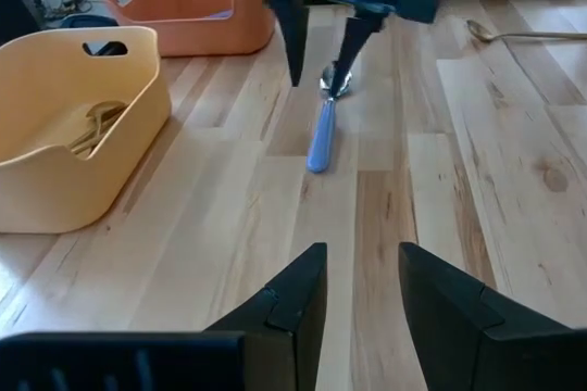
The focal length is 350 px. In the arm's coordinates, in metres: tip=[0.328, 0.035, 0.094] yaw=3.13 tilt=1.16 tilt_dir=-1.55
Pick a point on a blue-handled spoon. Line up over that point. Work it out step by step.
Blue-handled spoon: at (323, 137)
Where the gripper would land: (369, 382)
Error right in the picture ≈ -0.026 m
Error up in the picture ≈ 0.201 m
Picture right, in the arm's axes = (cos(yaw), sin(yaw)) = (cos(3.13), sin(3.13)) = (-1.000, 0.012)
Picture up, in the arm's axes = (-sin(yaw), cos(yaw)) = (-0.012, -1.000)
Move = error right · picture right + error up · picture up = -0.026 · (-1.000, 0.012) + 0.201 · (-0.012, -1.000) = (0.024, -0.201) m
Target = tip + move = (0.328, 0.035) + (0.024, -0.201) = (0.352, -0.166) m
Length of the move = √(0.024² + (-0.201)²) = 0.202 m
Lined up before the move (within 0.02 m)? 0.202 ≥ 0.02, so no
